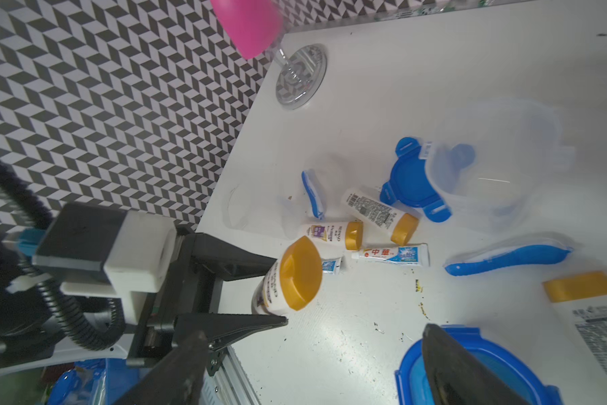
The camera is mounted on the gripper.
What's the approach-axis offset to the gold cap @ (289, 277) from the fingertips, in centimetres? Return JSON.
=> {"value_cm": 5.2}
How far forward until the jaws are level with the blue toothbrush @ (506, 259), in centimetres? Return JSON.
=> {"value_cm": 13.5}
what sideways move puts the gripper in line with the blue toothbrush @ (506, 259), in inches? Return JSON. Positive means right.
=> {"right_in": 8.6}
